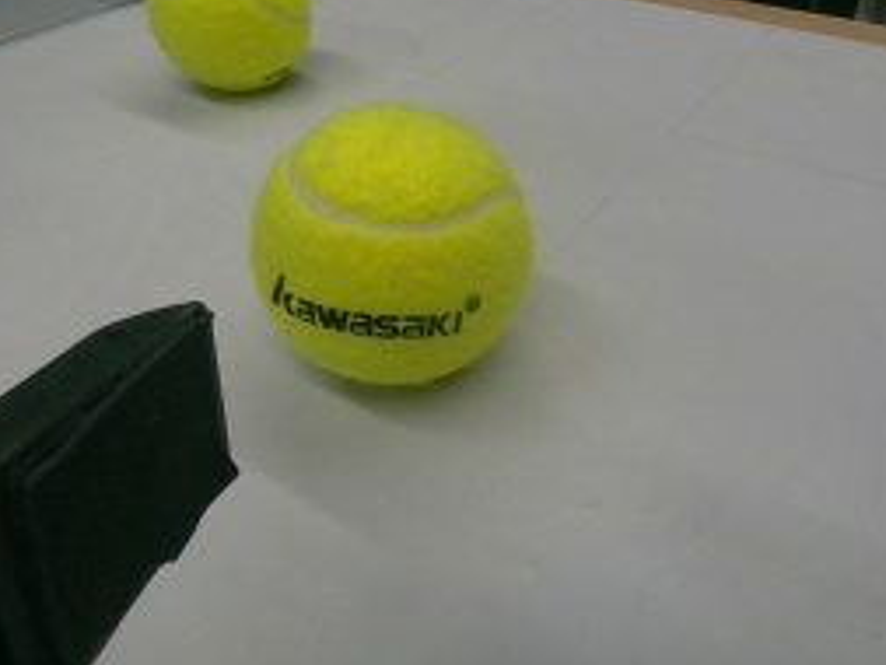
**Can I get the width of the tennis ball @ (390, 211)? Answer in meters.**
about 0.061 meters

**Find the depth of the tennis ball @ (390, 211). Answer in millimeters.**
about 157 millimeters

